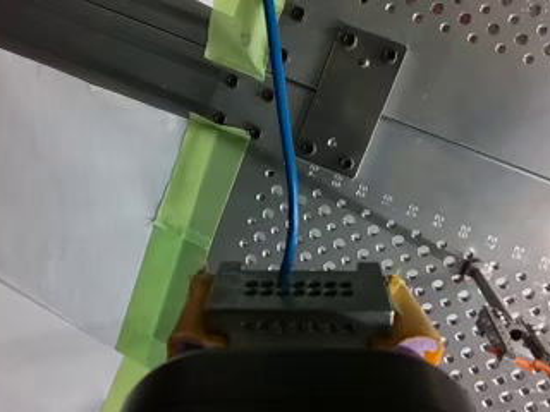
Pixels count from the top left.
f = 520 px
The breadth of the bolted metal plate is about 5.0 centimeters.
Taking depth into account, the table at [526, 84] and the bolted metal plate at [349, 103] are 12.1 centimeters apart.
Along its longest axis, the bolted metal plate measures 9.9 centimeters.
